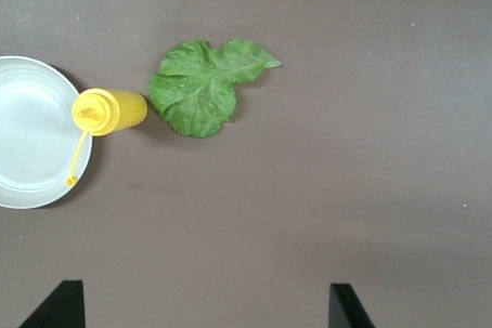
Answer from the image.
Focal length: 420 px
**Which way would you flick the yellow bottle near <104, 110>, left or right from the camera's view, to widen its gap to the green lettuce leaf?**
left

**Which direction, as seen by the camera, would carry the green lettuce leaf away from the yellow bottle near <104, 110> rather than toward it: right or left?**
right

